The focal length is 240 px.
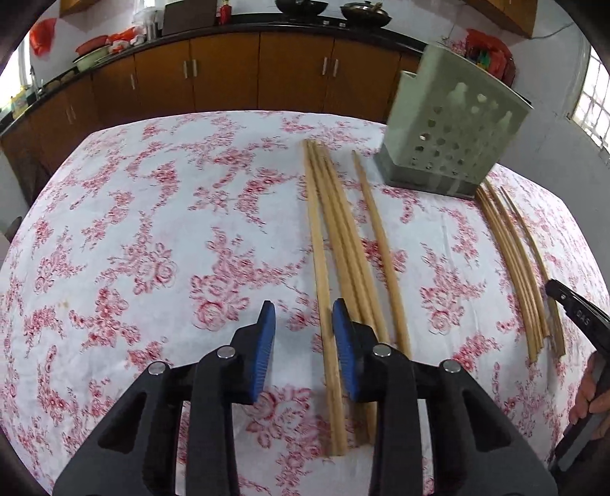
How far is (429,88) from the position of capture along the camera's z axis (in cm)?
13.0

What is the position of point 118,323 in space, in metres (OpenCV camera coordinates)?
(-0.117, 0.048, 0.108)

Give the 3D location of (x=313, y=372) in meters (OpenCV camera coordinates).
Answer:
(0.005, 0.066, 0.113)

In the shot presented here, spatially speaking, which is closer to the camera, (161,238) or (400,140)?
(161,238)

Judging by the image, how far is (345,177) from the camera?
21.2 centimetres

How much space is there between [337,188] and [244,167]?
3.43 inches

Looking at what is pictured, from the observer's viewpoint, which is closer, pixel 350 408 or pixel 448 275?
pixel 350 408

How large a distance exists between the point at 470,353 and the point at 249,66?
138.3cm

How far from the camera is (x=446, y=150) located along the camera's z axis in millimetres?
178

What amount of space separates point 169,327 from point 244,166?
0.500 feet

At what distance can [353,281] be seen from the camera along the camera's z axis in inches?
5.75

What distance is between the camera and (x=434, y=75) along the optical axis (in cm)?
11.9

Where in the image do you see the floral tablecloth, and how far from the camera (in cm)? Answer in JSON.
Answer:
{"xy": [153, 229], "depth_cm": 15.3}

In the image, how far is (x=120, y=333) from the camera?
0.105 metres

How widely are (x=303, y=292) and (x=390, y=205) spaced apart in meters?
0.116

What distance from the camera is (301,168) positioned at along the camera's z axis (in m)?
0.211

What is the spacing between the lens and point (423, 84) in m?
0.132

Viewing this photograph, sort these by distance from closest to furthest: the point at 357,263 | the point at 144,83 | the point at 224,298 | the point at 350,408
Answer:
the point at 350,408
the point at 224,298
the point at 357,263
the point at 144,83
